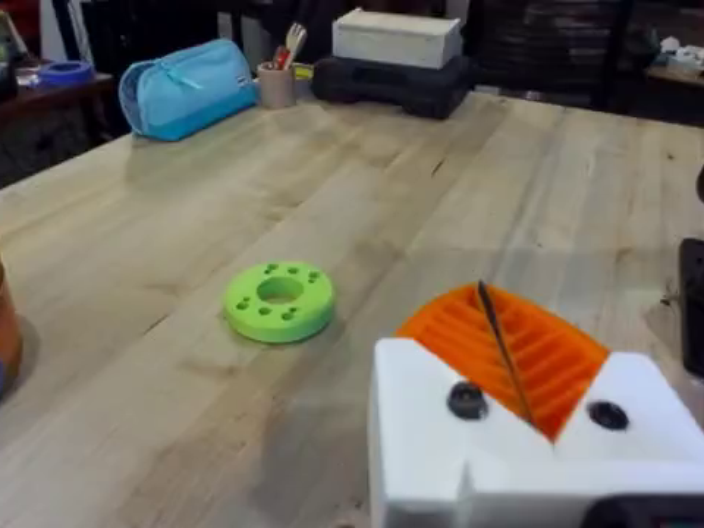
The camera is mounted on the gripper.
How far off is the surface at (35, 25) from whoever took this picture?
1: 8271 mm 2: 1924 mm 3: 3989 mm 4: 17151 mm
2
How far off is the surface at (324, 502) from whoever took this picture?
1: 84 mm 2: 302 mm 3: 160 mm
2
How far off is the surface at (326, 247) from whoever took this picture?
1: 521 mm 2: 732 mm
1
How far off is the surface at (361, 493) from whoever took this picture?
1: 307 mm 2: 190 mm
1
How far off is the surface at (238, 68) from whoever took this picture?
1: 360 mm 2: 818 mm 3: 543 mm
2
How far off is the surface at (247, 500) from whoever took this picture?
1: 301 mm 2: 160 mm
1
